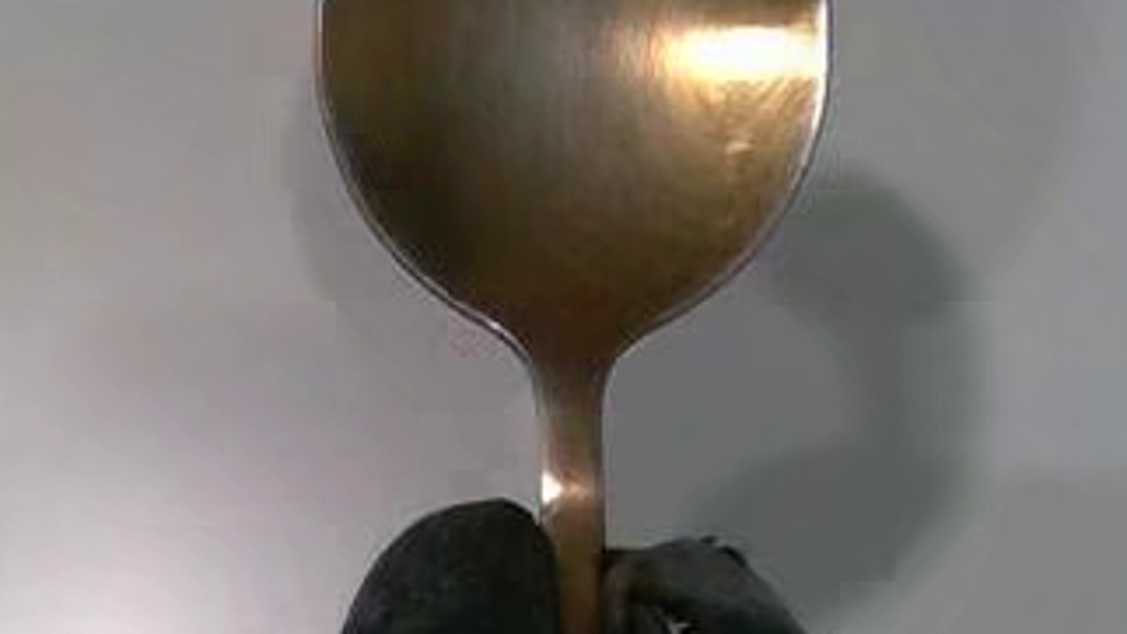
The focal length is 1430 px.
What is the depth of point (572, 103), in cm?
11.3
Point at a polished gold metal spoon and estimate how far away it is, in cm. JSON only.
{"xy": [579, 19], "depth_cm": 11.3}
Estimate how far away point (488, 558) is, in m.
0.092
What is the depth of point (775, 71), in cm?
11.3
